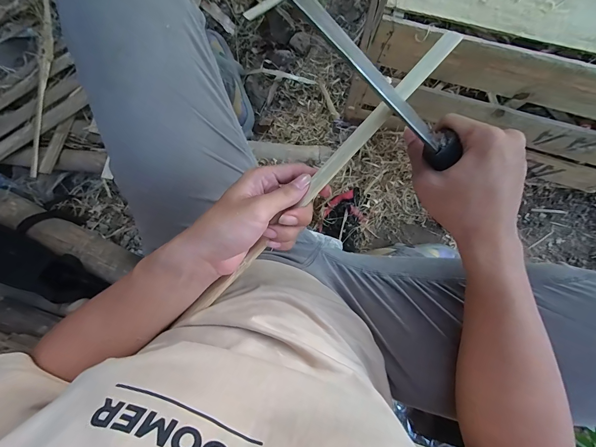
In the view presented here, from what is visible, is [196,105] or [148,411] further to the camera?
[196,105]

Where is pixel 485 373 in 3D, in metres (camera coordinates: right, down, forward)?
(0.168, 0.134, 0.274)

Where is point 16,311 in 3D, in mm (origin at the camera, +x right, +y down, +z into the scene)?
(-534, 167, 581)

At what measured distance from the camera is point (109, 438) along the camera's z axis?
6.74 inches

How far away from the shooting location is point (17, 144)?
0.649 m

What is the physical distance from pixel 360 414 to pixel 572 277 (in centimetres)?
27.3

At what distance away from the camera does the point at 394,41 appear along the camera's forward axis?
0.440 m

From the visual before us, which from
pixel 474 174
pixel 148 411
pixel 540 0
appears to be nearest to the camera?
pixel 148 411

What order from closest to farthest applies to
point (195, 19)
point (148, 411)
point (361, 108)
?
point (148, 411), point (195, 19), point (361, 108)

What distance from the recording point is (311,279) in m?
0.369

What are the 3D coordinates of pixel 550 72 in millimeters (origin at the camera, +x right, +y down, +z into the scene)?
(347, -207, 421)

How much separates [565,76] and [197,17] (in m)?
0.482

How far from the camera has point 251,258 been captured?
295mm

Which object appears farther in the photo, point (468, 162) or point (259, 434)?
point (468, 162)

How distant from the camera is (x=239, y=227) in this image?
24.8 centimetres

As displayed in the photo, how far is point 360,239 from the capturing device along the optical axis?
0.699 meters

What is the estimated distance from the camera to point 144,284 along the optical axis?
0.902 ft

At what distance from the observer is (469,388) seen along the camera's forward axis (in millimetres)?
290

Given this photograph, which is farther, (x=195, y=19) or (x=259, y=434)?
(x=195, y=19)

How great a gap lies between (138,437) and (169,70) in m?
0.302

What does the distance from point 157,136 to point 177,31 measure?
10.4cm

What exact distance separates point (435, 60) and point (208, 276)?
268 millimetres

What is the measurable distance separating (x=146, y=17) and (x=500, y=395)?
0.457 meters
